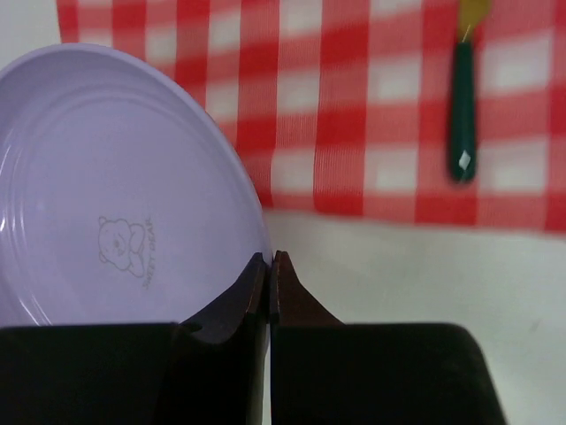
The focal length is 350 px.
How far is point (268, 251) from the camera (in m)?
0.152
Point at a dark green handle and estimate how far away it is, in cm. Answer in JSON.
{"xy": [462, 152], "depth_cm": 18.9}
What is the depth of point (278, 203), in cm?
24.4
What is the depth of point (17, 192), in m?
0.205
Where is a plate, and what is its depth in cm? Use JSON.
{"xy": [133, 220], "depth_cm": 18.4}
